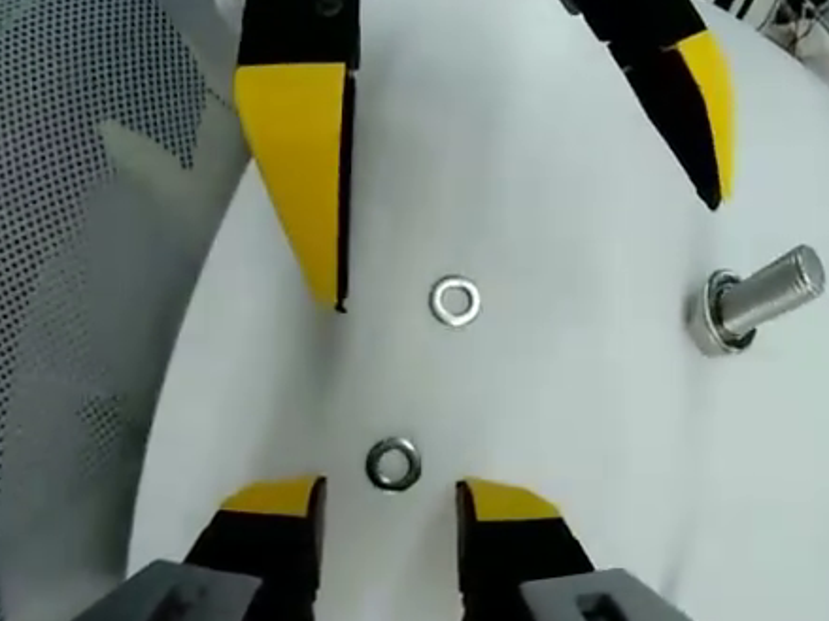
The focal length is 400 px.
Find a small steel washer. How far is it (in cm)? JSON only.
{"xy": [391, 444], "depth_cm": 13.2}
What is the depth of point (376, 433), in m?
0.134
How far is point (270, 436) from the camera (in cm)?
13.7
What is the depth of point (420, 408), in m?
0.135
